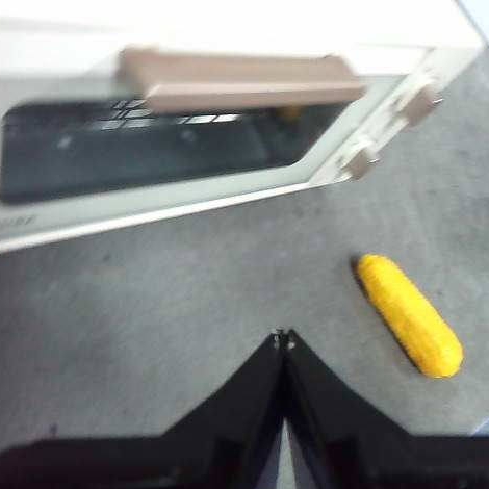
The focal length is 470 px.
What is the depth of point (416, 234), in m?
0.530
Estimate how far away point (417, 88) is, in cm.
35.2
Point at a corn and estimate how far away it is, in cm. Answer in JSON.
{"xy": [407, 315], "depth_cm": 42.9}
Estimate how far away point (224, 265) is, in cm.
38.6
